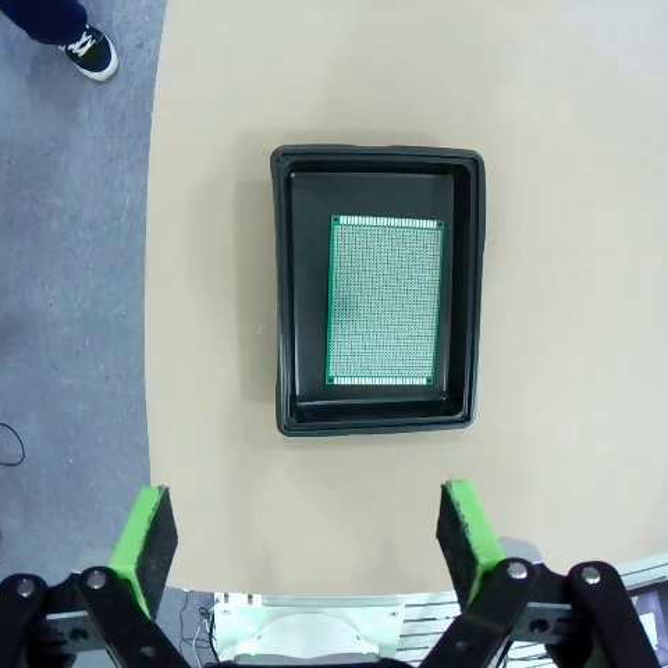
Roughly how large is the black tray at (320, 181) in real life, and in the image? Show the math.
True span ≈ 18.9 cm
Edges: (377, 148), (377, 432)
Span in the image = 432 − 148 = 284 px
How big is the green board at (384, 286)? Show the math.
True span ≈ 11.9 cm
Edges: (381, 385), (387, 218)
Span in the image = √((387 − 381)² + (385 − 218)²) = 167 px
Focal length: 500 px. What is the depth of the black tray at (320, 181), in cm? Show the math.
Distance from the camera = focal length × true span ÷ span in the image = 500 × 18.9 ÷ 284 = 33.3 cm
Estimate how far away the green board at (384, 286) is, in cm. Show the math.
Distance from the camera = focal length × true span ÷ span in the image = 500 × 11.9 ÷ 167 = 35.6 cm
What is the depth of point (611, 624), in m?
0.072
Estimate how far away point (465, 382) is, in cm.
33.3
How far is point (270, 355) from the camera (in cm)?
35.6
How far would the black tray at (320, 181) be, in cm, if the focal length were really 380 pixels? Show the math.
Distance from the camera = focal length × true span ÷ span in the image = 380 × 18.9 ÷ 284 = 25.3 cm
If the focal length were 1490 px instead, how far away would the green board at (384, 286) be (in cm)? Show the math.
Distance from the camera = focal length × true span ÷ span in the image = 1490 × 11.9 ÷ 167 = 106.2 cm
